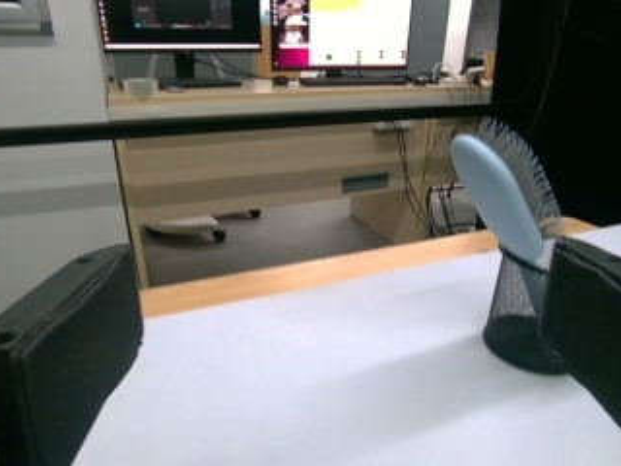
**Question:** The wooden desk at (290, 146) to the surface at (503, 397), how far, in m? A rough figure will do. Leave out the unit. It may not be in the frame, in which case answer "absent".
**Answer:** 1.29

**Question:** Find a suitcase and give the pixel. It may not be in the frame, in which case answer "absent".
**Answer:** absent

